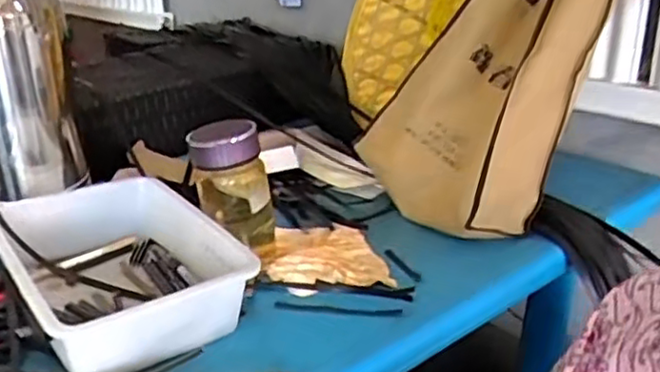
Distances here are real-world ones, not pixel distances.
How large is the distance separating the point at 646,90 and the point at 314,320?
59.3 cm

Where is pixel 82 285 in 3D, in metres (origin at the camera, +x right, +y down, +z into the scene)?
(-0.268, 0.108, 0.718)

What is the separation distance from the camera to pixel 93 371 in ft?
1.880

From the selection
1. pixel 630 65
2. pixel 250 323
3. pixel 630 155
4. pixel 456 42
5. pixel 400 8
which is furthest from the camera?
pixel 400 8

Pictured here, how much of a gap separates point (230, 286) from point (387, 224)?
0.957 ft

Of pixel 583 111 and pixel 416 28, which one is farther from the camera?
pixel 416 28

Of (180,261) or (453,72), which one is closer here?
(180,261)

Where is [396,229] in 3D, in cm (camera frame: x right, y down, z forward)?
(8.1, 5.3, 85.6)

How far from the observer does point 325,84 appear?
3.724ft

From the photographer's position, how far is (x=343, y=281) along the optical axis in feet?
2.435

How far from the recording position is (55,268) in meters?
0.741

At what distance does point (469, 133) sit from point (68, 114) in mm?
515

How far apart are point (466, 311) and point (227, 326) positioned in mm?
243

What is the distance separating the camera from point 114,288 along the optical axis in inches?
28.30

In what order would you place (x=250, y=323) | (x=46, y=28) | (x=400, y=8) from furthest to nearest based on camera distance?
(x=400, y=8), (x=46, y=28), (x=250, y=323)

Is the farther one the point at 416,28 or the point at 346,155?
the point at 416,28

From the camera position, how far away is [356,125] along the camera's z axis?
3.556 feet

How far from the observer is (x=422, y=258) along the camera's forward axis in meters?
0.792

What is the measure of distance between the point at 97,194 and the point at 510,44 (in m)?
0.549

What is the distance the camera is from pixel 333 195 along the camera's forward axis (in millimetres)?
954

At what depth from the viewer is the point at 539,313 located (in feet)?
3.654

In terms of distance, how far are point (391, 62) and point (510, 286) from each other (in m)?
0.530

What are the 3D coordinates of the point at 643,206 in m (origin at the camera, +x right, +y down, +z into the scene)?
(0.393, 0.026, 0.906)
